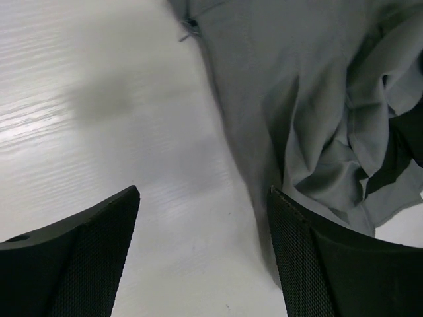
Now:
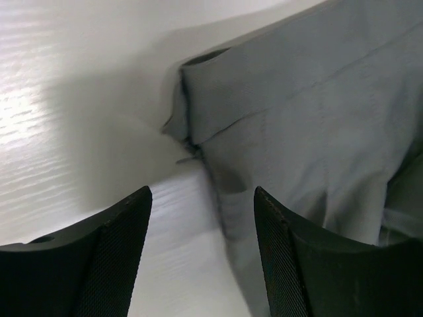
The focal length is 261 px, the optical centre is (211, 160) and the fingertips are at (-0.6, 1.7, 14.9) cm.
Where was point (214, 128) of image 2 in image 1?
[206, 3]
